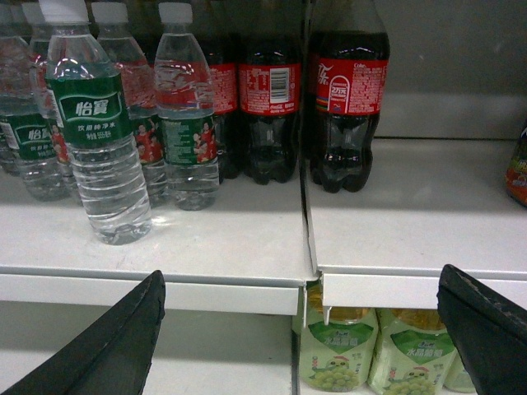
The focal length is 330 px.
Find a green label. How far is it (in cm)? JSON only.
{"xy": [90, 107], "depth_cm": 27.1}
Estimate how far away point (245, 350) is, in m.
0.53
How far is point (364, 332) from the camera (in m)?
0.40
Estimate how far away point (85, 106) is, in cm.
26.9
